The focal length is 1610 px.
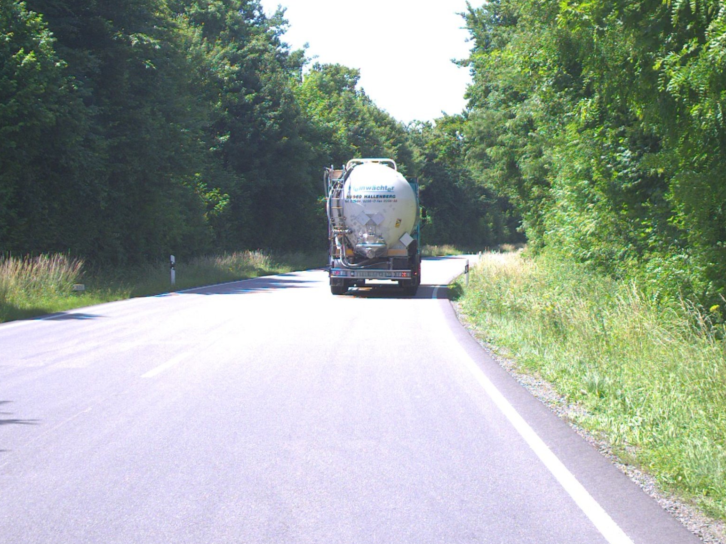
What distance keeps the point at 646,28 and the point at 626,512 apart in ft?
43.9

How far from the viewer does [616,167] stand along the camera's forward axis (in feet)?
121

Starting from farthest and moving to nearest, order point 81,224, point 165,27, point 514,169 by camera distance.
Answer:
point 514,169 > point 165,27 > point 81,224

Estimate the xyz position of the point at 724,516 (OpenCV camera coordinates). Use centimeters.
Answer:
(211, 142, 938)

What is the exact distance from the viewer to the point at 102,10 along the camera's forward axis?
56913mm

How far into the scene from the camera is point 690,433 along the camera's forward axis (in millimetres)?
12126

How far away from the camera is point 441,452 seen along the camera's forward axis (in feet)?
38.8

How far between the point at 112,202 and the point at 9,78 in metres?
6.74

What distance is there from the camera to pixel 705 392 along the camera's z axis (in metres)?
13.7

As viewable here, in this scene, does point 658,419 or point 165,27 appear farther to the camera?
point 165,27

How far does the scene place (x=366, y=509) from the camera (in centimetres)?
932

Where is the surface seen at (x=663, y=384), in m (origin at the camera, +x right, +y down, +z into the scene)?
(2.84, 1.06, 15.22)

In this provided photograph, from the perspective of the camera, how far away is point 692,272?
2714cm

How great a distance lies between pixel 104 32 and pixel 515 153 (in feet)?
65.5

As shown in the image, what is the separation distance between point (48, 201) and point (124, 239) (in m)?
11.1

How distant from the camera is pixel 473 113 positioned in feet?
259

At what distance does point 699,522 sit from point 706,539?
573 mm

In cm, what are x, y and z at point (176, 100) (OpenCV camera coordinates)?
(-737, -674, 6367)

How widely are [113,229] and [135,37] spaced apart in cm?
733

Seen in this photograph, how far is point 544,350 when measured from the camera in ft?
73.7

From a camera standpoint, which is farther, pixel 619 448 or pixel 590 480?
pixel 619 448

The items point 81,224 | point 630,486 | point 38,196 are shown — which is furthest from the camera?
point 81,224

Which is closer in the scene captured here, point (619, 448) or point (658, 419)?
point (619, 448)
